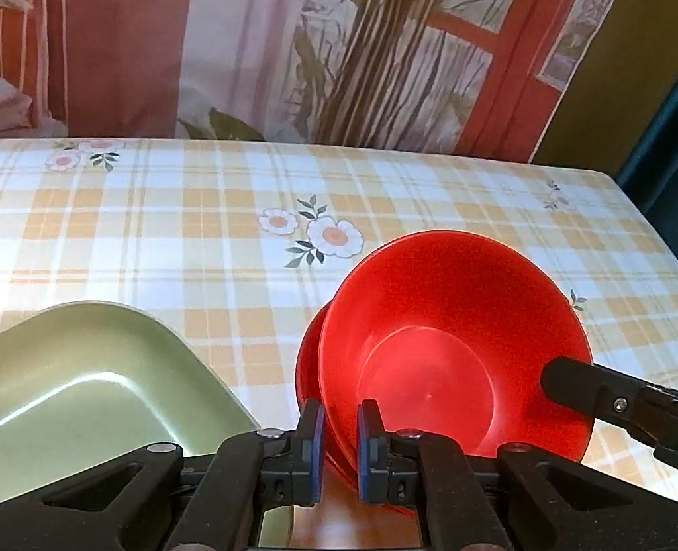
Input: Tell me how far into the scene the red bowl near (453, 343) sits, measured from the camera. Measure in inches. Just the number.
Output: 8.5
Input: Tell me how far into the scene the surface at (564, 283) sits, measured from the camera. Measure in inches. Just the number.
Output: 13.4
Input: Tell me how far into the scene the green dish near (69, 402) sits, measured from the camera. Measure in inches. Just the number.
Output: 7.4
Input: Tell me how far into the scene the table near (83, 237) sits, measured from the camera. Measure in inches. Just the number.
Output: 10.2
Input: Tell me how far into the scene the surface at (508, 26) sits, measured from the camera. Measure in inches. Just the number.
Output: 15.0
